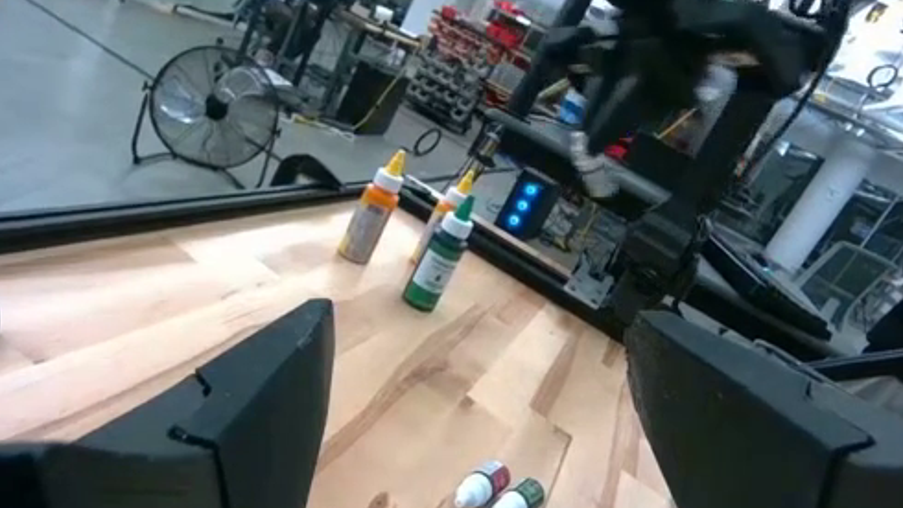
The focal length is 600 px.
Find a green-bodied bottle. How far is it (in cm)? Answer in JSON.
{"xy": [446, 245], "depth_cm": 56.5}
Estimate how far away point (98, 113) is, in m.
3.014
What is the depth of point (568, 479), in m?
0.444
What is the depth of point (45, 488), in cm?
3.4
